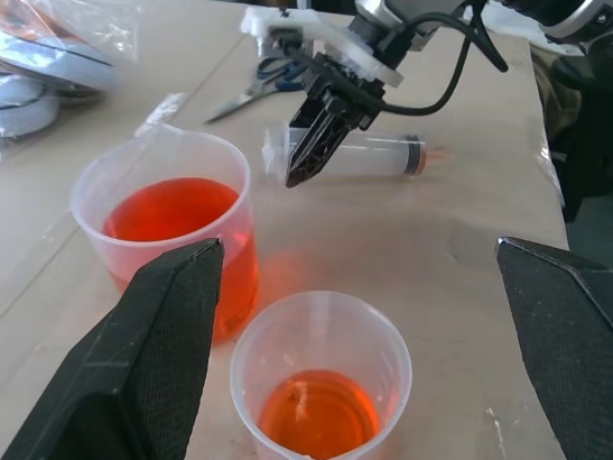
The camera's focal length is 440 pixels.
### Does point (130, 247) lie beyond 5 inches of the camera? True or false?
True.

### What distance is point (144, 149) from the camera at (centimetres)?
I'd say 27.4 centimetres.

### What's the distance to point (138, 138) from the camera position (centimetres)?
27.0 centimetres, roughly.

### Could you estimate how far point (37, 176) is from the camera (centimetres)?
Depth: 38.5 centimetres.

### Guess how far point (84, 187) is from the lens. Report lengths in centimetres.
25.0 centimetres, roughly.

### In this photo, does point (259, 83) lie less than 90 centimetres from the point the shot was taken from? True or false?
True.

